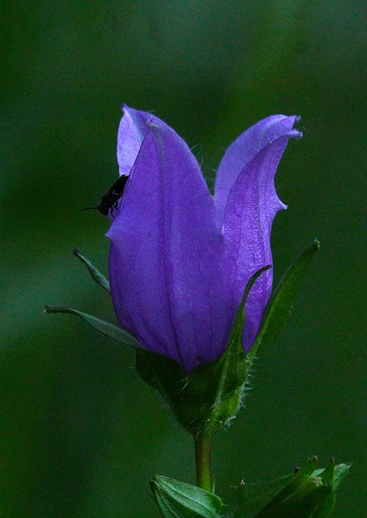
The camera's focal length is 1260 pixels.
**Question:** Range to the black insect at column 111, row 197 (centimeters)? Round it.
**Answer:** 16 centimeters

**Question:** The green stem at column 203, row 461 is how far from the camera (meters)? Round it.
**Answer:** 0.16 meters

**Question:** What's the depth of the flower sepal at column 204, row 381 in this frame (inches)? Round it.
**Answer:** 6 inches

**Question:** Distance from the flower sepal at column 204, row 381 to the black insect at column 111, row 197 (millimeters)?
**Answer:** 27 millimeters

